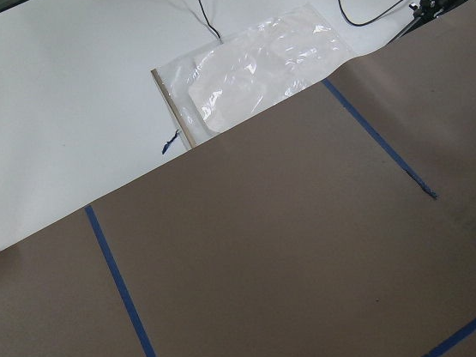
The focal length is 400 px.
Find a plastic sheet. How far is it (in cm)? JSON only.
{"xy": [218, 85], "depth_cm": 78.0}
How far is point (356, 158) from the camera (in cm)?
56.1
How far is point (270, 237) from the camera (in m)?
0.52
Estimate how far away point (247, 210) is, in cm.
54.0
